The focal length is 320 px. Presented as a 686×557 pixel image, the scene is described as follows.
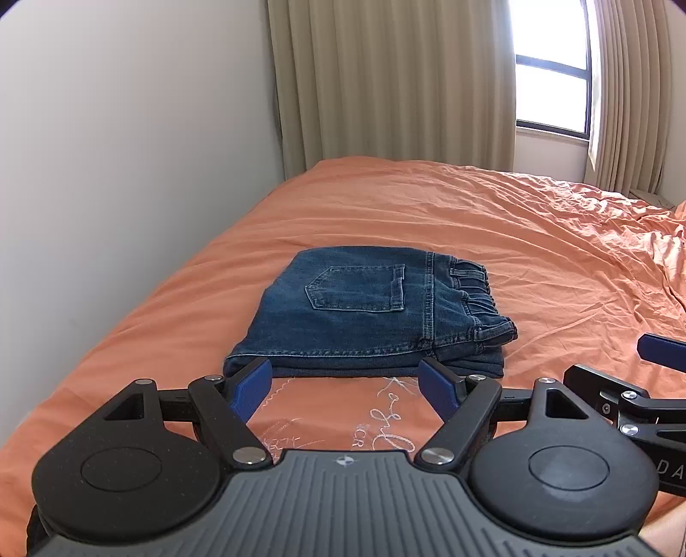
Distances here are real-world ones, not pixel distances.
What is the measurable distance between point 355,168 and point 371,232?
535 mm

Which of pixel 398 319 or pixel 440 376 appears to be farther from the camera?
pixel 398 319

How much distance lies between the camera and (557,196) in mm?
875

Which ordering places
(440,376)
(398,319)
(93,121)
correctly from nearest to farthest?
(440,376), (398,319), (93,121)

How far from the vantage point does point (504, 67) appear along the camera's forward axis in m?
1.254

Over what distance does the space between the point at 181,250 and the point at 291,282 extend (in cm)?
86.6

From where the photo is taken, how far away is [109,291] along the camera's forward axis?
78.1cm

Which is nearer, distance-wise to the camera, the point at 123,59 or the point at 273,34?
the point at 123,59

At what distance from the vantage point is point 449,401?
0.316ft

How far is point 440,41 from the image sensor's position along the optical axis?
1256mm

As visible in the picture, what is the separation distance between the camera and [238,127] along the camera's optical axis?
1382 mm

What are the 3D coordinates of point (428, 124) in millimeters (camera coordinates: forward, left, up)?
(1554, -461, 878)

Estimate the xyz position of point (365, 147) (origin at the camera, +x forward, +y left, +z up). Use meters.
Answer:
(1.726, -0.122, 0.794)

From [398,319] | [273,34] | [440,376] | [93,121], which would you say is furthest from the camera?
[273,34]

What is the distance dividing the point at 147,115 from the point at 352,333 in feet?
3.363

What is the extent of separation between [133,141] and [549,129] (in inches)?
83.58

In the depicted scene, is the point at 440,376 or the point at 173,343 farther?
the point at 173,343

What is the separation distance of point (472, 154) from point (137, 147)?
1612mm

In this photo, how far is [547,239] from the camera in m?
0.596

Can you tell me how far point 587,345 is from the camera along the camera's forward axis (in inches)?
13.54

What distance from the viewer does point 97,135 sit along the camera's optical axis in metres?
0.635

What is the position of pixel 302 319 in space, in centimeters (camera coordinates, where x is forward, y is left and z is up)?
(38.2, 5.0, -4.1)

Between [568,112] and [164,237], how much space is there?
2.309 m
